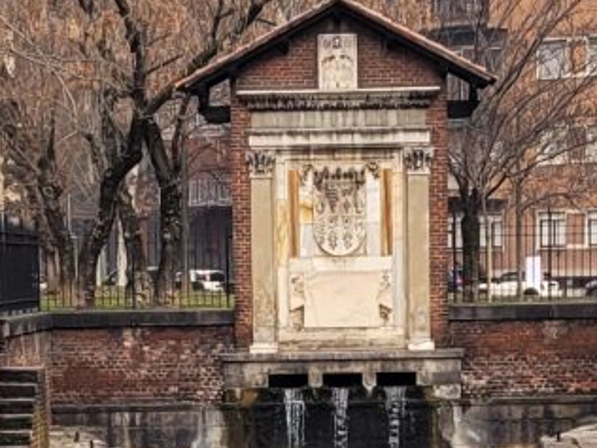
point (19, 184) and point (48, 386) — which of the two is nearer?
point (48, 386)

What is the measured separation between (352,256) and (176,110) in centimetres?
961

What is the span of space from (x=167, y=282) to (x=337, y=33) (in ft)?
23.9

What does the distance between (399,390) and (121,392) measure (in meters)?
4.43

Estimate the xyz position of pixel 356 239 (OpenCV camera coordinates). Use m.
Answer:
(0.86, 0.23, 22.98)

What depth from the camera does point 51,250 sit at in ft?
120

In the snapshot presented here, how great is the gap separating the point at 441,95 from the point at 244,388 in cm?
527

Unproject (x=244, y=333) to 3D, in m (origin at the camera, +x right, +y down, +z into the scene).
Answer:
(-0.82, 1.66, 23.30)

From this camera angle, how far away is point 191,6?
2803 centimetres

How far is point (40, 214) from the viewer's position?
30.8 meters

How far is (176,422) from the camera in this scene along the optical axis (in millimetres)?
23820

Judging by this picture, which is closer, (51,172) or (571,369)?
(571,369)

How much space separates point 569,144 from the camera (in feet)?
121

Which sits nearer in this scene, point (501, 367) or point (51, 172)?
point (501, 367)

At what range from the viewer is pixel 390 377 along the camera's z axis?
2304 cm

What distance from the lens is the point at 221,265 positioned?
2073 inches

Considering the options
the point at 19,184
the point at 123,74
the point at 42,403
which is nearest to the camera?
the point at 42,403

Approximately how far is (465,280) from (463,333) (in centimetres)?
442

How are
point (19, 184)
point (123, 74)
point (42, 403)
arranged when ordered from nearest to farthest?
1. point (42, 403)
2. point (123, 74)
3. point (19, 184)

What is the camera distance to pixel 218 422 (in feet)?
77.6

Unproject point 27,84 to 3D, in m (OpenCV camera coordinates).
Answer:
(-5.01, -2.59, 28.45)

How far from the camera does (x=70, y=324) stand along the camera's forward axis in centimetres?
2424

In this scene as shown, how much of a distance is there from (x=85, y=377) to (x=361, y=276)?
15.7ft
